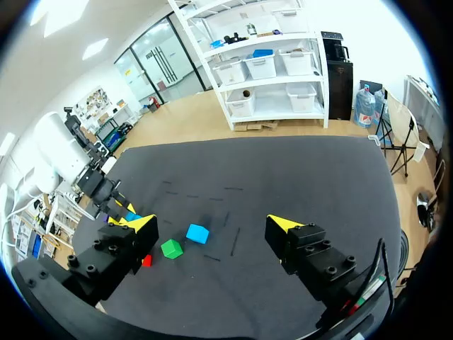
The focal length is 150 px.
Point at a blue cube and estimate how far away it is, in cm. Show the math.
Pixel: (197, 233)
Edge pixels: (187, 230), (207, 237)
Apparent size = √((207 − 187)² + (237 − 230)²) = 21 px
Real size ≈ 4.0 cm
Distance from the camera = focal length × real size / apparent size = 150 × 4.0 / 21 = 28.6 cm
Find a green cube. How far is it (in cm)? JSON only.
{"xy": [172, 251], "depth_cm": 25.2}
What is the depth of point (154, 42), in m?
2.612
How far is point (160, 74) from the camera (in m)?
3.415
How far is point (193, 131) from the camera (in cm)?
217.0
